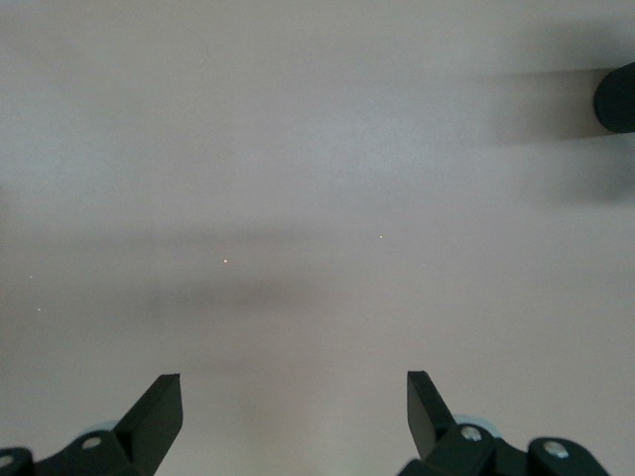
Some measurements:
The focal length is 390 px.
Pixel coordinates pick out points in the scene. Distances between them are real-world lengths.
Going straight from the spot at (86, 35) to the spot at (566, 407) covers 949 mm.
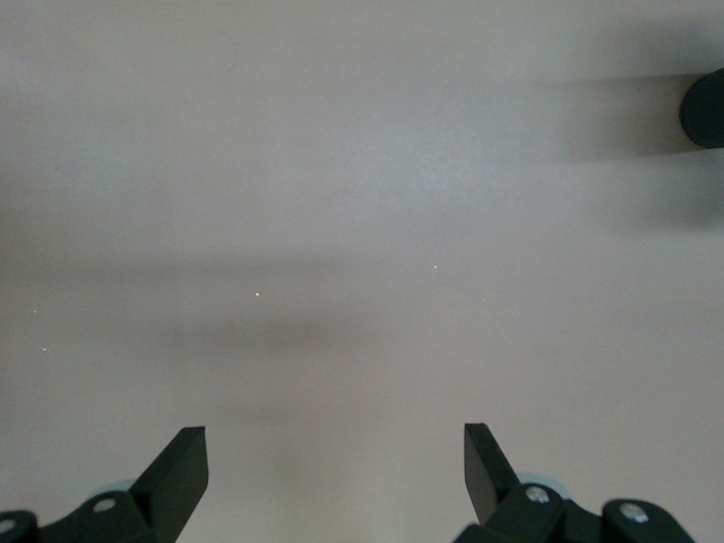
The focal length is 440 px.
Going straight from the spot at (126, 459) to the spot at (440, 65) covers 705 mm.
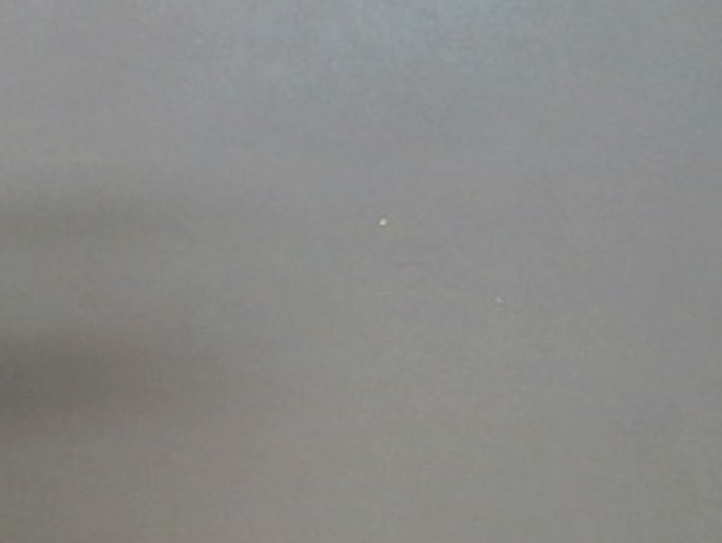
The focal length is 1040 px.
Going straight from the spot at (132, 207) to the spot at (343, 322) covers 139 mm.
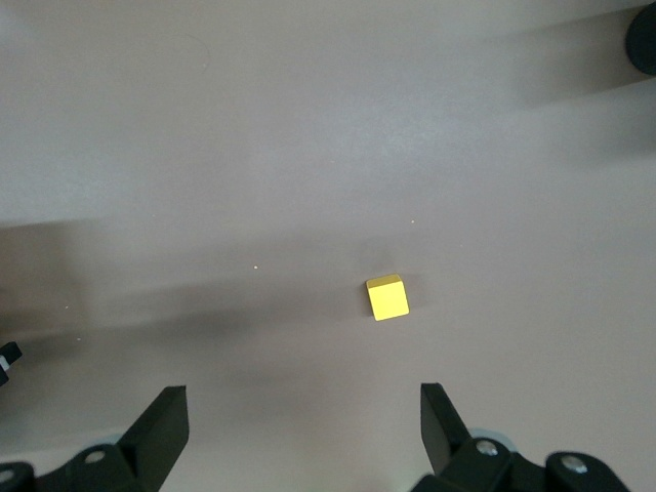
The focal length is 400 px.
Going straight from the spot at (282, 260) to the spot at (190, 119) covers 244 mm.
